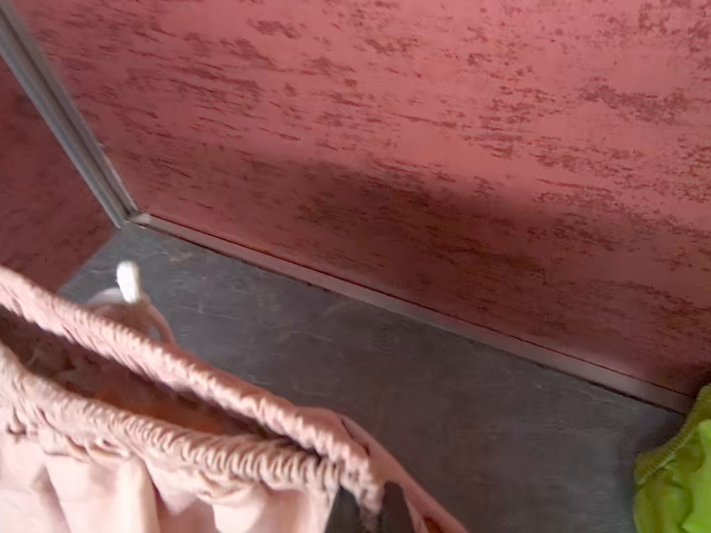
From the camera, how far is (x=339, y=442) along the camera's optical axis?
0.10 metres

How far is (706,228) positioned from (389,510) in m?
0.41

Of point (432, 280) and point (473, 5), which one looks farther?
point (432, 280)

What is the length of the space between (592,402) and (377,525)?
0.53 meters

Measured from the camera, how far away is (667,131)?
1.096 ft

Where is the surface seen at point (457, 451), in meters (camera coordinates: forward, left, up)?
(0.513, -0.112, -0.188)

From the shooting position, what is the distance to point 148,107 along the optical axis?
61.7cm

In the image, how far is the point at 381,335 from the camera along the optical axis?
61.2 centimetres

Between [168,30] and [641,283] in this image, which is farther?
[168,30]

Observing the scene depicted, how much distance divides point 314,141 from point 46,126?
0.48 metres

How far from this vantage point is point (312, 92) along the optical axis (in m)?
0.46

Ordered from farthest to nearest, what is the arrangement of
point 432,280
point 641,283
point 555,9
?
point 432,280
point 641,283
point 555,9

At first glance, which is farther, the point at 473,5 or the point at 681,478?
the point at 681,478

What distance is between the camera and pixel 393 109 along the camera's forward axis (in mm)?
431

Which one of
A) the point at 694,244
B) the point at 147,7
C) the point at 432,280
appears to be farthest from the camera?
the point at 432,280

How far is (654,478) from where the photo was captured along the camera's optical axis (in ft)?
1.36

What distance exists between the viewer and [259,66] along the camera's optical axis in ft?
1.55

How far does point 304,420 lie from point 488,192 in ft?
1.26

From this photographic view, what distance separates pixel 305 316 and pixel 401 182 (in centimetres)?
24.4

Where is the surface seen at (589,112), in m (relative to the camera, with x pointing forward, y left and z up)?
(0.350, -0.179, 0.110)

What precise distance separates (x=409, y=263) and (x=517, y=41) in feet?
0.99

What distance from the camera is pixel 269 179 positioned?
1.980 ft

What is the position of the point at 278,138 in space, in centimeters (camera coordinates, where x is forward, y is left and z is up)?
(53.7, 9.0, 13.9)
